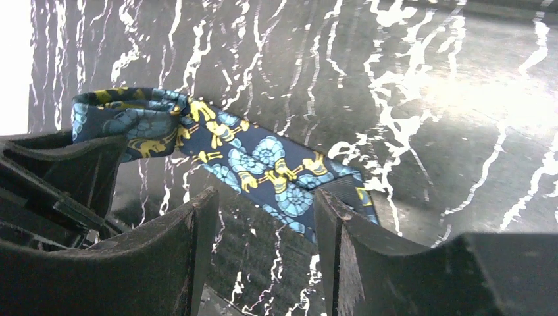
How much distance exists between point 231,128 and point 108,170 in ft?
0.368

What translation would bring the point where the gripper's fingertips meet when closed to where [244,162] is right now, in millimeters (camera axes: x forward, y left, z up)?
(125, 26, 16)

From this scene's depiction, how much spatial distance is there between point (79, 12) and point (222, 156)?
12.85 inches

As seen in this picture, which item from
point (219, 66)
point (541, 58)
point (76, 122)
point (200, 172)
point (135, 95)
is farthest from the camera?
point (200, 172)

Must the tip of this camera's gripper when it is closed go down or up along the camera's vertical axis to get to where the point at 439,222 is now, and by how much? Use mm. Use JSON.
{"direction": "down", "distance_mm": 28}

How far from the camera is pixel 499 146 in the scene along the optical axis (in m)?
0.187

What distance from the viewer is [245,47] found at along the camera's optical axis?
274mm

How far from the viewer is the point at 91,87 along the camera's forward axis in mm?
407

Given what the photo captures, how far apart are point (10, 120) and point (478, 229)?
73.5 centimetres

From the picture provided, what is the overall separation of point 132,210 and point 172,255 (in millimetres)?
356

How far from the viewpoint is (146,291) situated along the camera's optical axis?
6.7 centimetres

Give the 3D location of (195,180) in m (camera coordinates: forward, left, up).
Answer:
(0.326, 0.096, -0.023)

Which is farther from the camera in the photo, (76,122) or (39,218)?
(76,122)

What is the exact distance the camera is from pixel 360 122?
0.229 m

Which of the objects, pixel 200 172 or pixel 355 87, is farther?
pixel 200 172

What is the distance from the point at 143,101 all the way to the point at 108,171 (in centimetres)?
7.4

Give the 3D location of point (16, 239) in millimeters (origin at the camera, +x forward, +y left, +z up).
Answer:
(168, 157, -47)

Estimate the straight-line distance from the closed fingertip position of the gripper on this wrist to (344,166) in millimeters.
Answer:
106

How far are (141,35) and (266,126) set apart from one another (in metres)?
0.207

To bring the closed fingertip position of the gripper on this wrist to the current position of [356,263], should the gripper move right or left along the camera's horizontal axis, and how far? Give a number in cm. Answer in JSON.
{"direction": "right", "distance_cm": 2.7}

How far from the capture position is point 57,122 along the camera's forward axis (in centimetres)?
46.6

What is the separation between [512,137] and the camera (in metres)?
0.183

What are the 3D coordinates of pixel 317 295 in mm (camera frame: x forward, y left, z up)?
(266, -36, -126)

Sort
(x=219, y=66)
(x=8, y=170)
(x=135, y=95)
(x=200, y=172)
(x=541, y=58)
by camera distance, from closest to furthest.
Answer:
1. (x=8, y=170)
2. (x=541, y=58)
3. (x=135, y=95)
4. (x=219, y=66)
5. (x=200, y=172)

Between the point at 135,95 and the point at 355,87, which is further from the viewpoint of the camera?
the point at 135,95

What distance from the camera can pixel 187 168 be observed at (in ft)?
1.083

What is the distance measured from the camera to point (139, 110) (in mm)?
245
